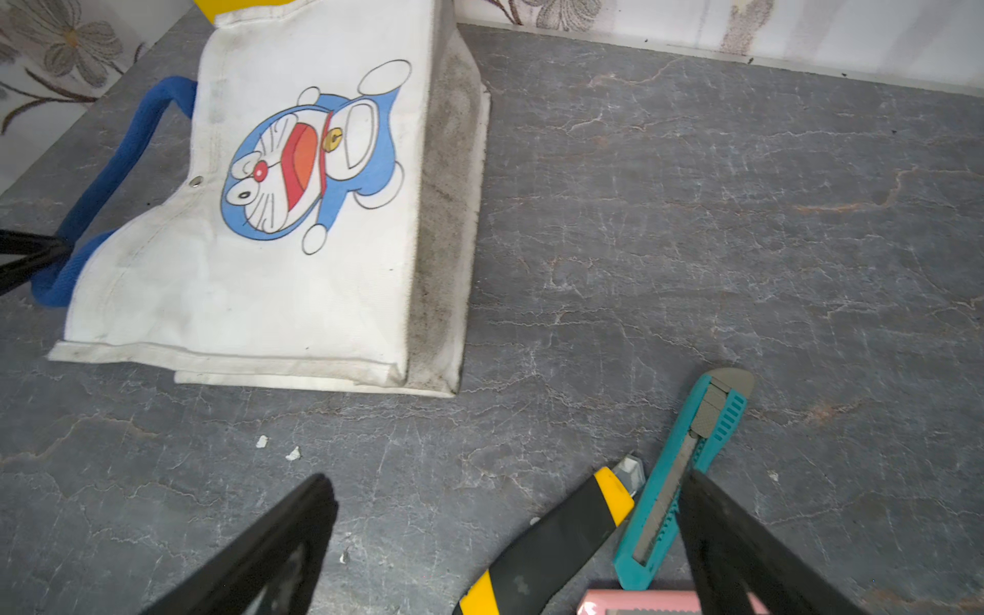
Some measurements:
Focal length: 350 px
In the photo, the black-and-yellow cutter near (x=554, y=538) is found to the right of the gripper.
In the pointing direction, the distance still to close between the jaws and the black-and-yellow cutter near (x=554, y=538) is 0.075 meters.
